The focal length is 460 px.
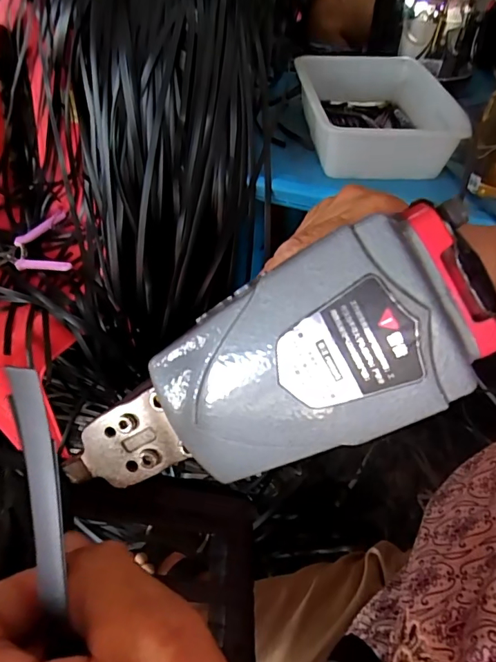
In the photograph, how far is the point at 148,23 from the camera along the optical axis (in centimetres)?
55.4

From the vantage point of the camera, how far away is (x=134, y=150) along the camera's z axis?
23.54 inches

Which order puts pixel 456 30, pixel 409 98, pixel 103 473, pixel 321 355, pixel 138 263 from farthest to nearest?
1. pixel 456 30
2. pixel 409 98
3. pixel 138 263
4. pixel 103 473
5. pixel 321 355

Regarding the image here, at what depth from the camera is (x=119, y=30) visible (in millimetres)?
542

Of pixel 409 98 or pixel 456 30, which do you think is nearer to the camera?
pixel 409 98

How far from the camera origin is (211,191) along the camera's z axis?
2.131 ft

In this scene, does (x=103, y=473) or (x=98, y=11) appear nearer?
(x=103, y=473)

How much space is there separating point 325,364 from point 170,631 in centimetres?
8.1

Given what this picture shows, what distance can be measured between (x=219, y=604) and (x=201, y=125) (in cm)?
57.7

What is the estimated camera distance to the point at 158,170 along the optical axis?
24.45 inches

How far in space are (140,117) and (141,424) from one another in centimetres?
51.8

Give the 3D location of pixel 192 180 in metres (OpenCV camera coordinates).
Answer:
(-0.078, -0.211, 0.641)

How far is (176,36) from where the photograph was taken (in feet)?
1.887

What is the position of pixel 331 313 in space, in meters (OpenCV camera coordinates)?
(0.023, -0.005, 0.125)

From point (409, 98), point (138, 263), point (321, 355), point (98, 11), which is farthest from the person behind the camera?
point (409, 98)

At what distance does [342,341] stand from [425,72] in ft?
2.696

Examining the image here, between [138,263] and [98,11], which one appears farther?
[138,263]

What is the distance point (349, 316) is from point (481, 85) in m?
0.993

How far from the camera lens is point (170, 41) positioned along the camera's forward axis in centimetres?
57.5

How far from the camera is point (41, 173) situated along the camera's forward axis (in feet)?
2.601

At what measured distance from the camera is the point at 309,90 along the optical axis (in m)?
0.633

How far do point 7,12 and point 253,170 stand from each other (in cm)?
42.5

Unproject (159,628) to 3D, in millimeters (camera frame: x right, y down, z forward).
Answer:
(-23, 77, 118)
